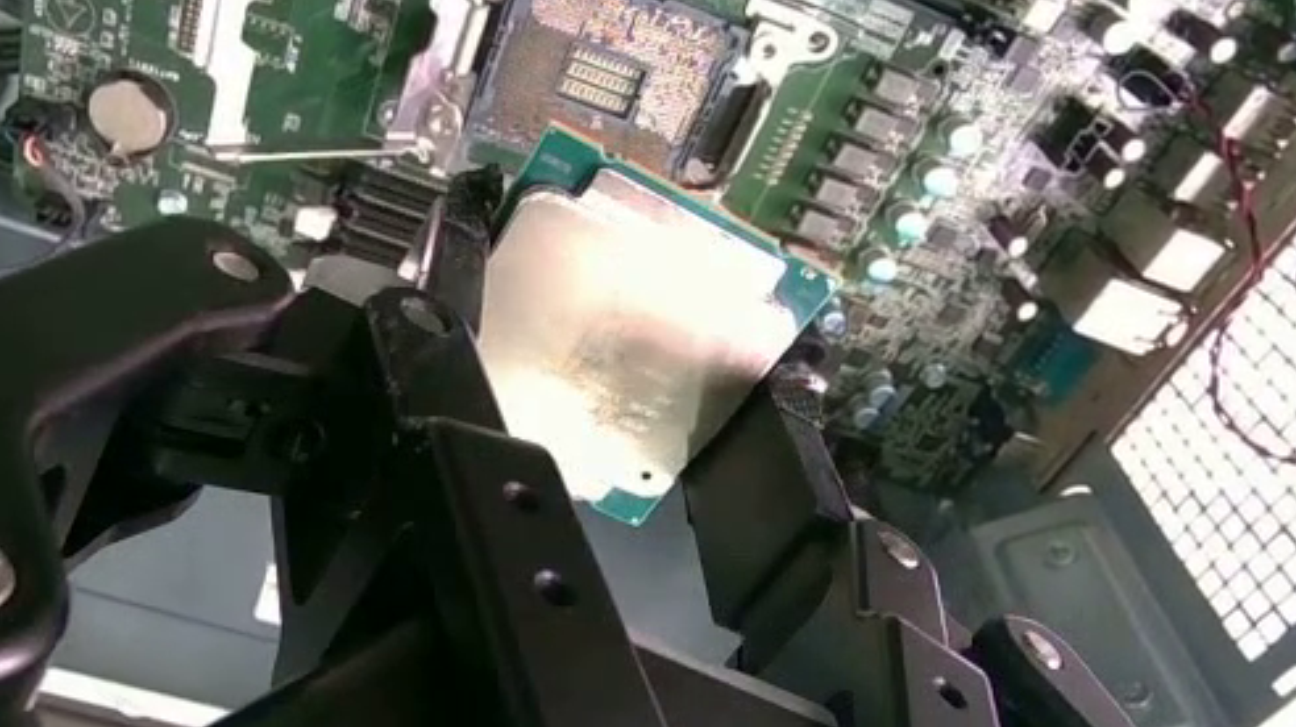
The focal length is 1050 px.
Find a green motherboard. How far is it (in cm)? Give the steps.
Pixel: (904, 11)
Opposite edges: (67, 125), (1284, 125)
Apparent size = 1284 - 67 = 1217 px
True size: about 31.1 cm
Depth = focal length * true size / apparent size = 1050 * 31.1 / 1217 = 26.8 cm
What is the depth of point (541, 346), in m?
0.147
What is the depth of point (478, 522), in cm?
8.2
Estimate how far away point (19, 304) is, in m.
0.086
